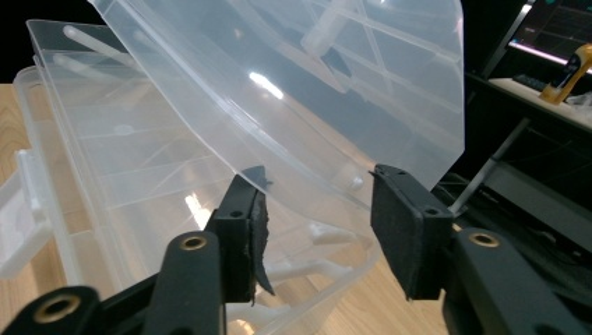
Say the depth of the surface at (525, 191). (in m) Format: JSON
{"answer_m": 1.41}

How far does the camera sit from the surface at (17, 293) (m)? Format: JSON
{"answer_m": 0.23}

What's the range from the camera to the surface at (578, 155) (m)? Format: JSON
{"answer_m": 1.45}

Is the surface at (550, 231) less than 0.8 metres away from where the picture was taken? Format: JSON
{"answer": false}

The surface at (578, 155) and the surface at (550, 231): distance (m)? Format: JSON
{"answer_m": 0.48}

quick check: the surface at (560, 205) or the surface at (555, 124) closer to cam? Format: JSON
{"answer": "surface at (555, 124)"}

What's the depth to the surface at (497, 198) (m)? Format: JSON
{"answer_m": 1.76}

